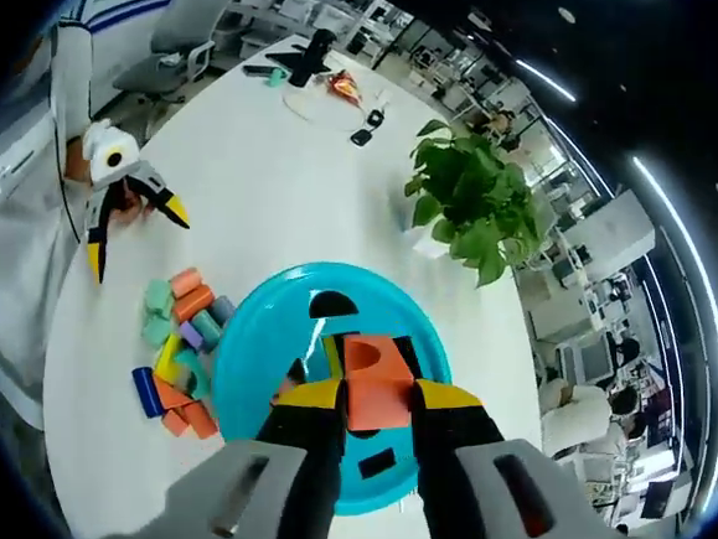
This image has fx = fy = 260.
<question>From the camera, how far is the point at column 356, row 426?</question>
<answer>0.3 feet.</answer>
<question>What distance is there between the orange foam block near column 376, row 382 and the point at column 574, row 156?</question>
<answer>20.0 feet.</answer>
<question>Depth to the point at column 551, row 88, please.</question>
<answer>10.4 feet.</answer>
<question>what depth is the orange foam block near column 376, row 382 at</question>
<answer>0.3 feet.</answer>
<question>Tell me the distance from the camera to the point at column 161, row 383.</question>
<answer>0.7 feet.</answer>
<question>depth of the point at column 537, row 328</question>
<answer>8.0 feet.</answer>
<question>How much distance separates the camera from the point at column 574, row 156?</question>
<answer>11.8 feet.</answer>
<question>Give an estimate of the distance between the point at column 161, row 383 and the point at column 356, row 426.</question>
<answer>0.9 feet.</answer>
